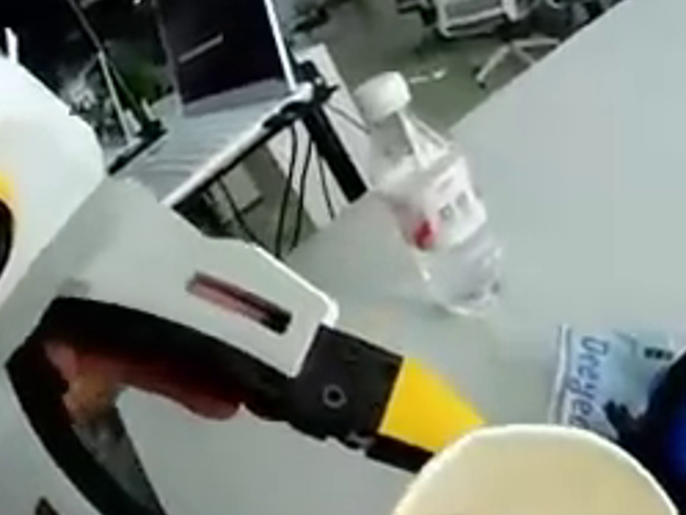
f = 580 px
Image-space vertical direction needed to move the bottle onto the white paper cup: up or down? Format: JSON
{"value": "down"}
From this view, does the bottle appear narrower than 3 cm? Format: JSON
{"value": false}
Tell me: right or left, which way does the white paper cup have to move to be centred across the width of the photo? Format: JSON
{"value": "left"}
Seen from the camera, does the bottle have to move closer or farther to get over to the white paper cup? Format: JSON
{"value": "closer"}
